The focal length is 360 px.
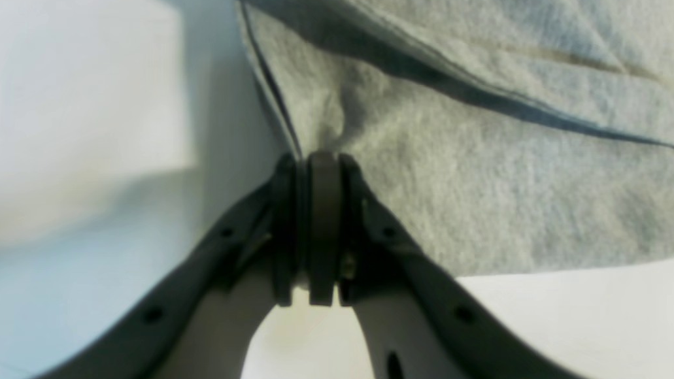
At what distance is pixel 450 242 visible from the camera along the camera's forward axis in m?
0.134

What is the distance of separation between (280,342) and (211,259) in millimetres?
60

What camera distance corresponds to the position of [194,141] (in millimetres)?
111

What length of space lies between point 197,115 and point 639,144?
0.629ft

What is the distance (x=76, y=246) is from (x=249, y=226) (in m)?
0.058

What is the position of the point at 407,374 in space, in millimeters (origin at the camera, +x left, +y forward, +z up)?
(-14, 71, -37)

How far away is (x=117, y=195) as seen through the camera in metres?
0.103

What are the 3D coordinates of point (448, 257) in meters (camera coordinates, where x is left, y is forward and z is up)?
(-0.041, 0.134, -0.025)

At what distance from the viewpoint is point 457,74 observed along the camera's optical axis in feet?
0.442

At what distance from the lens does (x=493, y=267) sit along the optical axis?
14.2cm

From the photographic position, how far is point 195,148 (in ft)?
0.364

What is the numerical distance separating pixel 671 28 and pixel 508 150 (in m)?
0.165

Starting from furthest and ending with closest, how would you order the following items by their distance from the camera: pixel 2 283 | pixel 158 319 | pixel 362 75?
pixel 362 75 > pixel 2 283 > pixel 158 319

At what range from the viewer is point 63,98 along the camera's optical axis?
98mm

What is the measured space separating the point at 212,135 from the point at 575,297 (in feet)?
0.586

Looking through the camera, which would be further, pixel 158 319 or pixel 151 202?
pixel 151 202

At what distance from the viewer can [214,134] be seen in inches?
4.46

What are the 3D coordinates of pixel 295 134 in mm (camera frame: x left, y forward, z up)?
(14, 115, 18)

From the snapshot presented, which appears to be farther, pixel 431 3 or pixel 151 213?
pixel 431 3

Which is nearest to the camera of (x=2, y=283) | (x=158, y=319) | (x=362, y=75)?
(x=158, y=319)

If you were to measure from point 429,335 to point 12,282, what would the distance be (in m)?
0.111

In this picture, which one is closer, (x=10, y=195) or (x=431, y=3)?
(x=10, y=195)

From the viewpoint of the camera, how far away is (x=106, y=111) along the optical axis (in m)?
0.102
